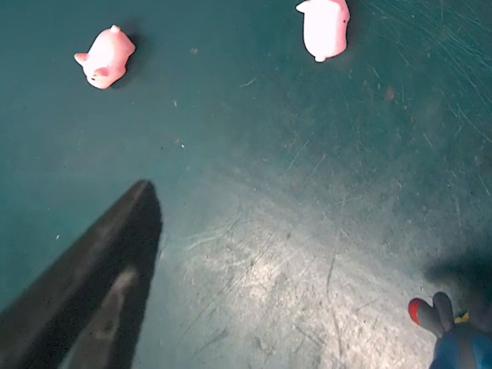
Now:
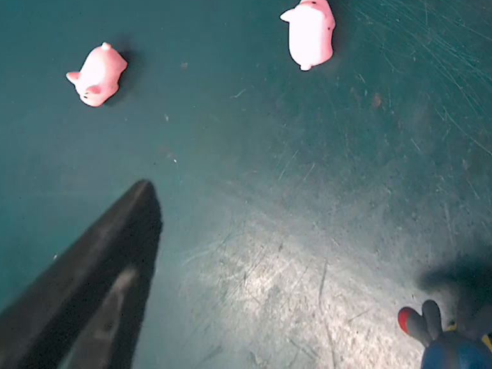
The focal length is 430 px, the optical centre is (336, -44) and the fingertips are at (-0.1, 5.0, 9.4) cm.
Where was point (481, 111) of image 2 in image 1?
out of view
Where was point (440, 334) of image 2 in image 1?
[452, 325]
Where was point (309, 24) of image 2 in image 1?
[325, 16]
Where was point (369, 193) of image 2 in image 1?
[380, 185]
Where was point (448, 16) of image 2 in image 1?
[464, 14]
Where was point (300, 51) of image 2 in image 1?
[314, 42]
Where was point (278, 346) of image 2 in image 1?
[284, 333]
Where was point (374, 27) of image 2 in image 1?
[389, 22]
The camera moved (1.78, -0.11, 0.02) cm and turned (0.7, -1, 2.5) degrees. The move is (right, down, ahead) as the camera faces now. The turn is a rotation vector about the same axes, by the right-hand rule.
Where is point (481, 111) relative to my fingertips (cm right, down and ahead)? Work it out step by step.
Same point in image 1: out of view, so can't triangulate
Depth ≈ 26.3 cm
Right of the camera ≈ 8.9 cm
Down from the camera ≈ 8.9 cm
Offset = (right, down, depth) − fingertips = (8.9, 8.9, 26.3) − (-0.1, 5.0, 9.4) = (9.0, 3.9, 16.9) cm
Between the fingers? no
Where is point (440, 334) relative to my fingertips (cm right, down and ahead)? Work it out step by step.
Same point in image 1: (452, 325)
Lens distortion: small
With the camera's turn undone = (452, 325) rotated by (-0.7, 1, -2.5) degrees = (478, 331)
Parallax in x = 478 − 440 = 38 px
Pixels from centre = 478 − 336 = 142 px
Depth = (focal length × move right − pixels from centre × move ahead) ÷ parallax = (430 × 1.78 − 142 × 0.02) ÷ 38 = (765.4 − 2.84) ÷ 38 = 762.56 ÷ 38 = 20.1 cm
Right of the camera ≈ 4.9 cm
Down from the camera ≈ 16.6 cm
Offset = (right, down, depth) − fingertips = (4.9, 16.6, 20.1) − (-0.1, 5.0, 9.4) = (5.0, 11.6, 10.7) cm
Between the fingers? no
